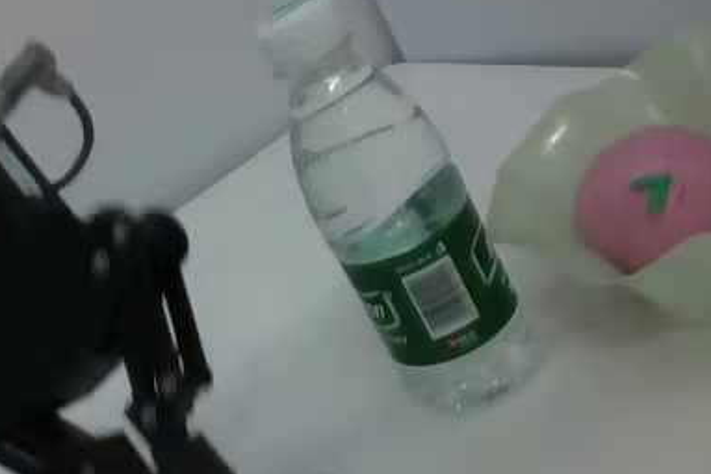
- Does the bottle at (390, 205) measure narrower than 2.6 cm?
- No
- Assuming the green label at (440, 298) stays put, should the bottle at (390, 205) be carried down or up in the picture to reach it?
- Down
